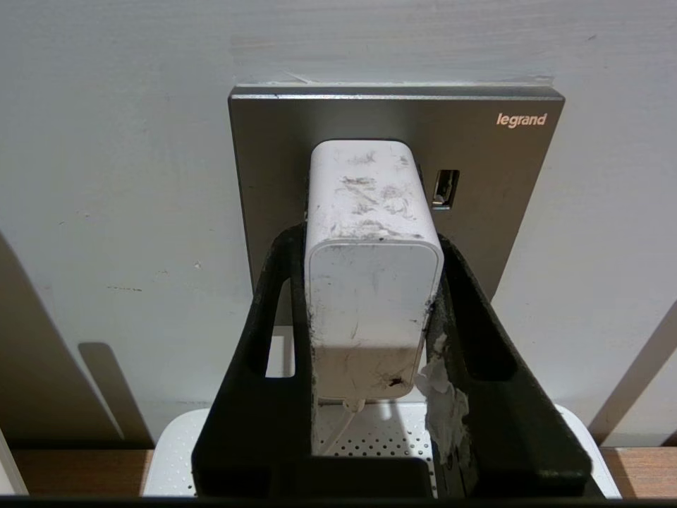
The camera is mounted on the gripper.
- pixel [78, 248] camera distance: 16 centimeters
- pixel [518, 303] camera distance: 19 centimeters
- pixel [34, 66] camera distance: 12 centimeters
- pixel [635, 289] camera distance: 18 centimeters
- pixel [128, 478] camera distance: 24 centimeters
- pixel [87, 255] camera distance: 16 centimeters
